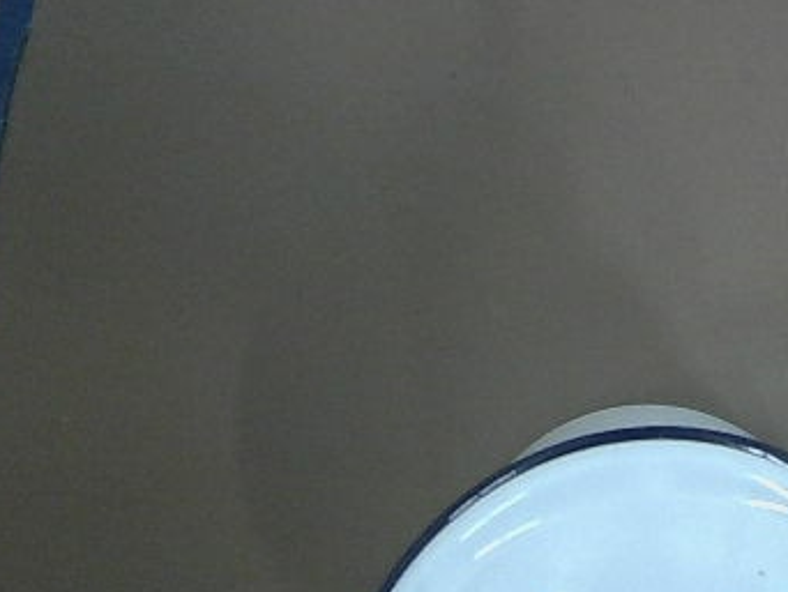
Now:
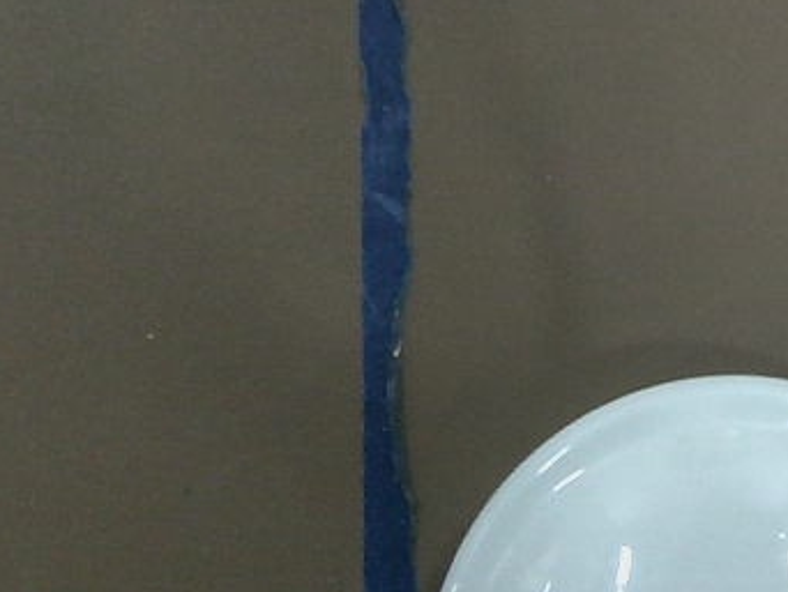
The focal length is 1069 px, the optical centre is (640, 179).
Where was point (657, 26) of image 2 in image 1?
[165, 318]
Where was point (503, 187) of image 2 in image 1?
[31, 422]
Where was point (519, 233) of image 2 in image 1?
[37, 458]
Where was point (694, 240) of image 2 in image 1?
[162, 481]
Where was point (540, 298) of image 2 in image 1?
[43, 507]
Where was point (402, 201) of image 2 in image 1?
out of view
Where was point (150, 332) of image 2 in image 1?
out of view
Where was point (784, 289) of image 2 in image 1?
[221, 527]
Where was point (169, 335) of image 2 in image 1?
out of view
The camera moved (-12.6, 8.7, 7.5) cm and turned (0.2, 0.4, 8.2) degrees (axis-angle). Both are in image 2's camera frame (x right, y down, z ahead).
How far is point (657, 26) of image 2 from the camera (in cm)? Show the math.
Same point in image 1: (165, 318)
Lens distortion: small
Corrected for the turn = (165, 318) rotated by (-0.2, -0.4, -8.2) degrees = (181, 389)
Parallax in x = 181 - 657 = -476 px
Pixels from centre = 181 - 640 = -459 px
Depth = (focal length * move right - pixels from centre * move ahead) / parallax = (1069 * (-12.6) - (-459) * 7.5) / (-476) = (-13469.4 - (-3442.5)) / (-476) = -10026.9 / (-476) = 21.1 cm
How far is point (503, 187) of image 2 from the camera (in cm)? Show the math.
Same point in image 1: (31, 422)
Lens distortion: small
Corrected for the turn = (31, 422) rotated by (-0.2, -0.4, -8.2) degrees = (62, 512)
Parallax in x = 62 - 503 = -441 px
Pixels from centre = 62 - 640 = -578 px
Depth = (focal length * move right - pixels from centre * move ahead) / parallax = (1069 * (-12.6) - (-578) * 7.5) / (-441) = (-13469.4 - (-4335)) / (-441) = -9134.4 / (-441) = 20.7 cm
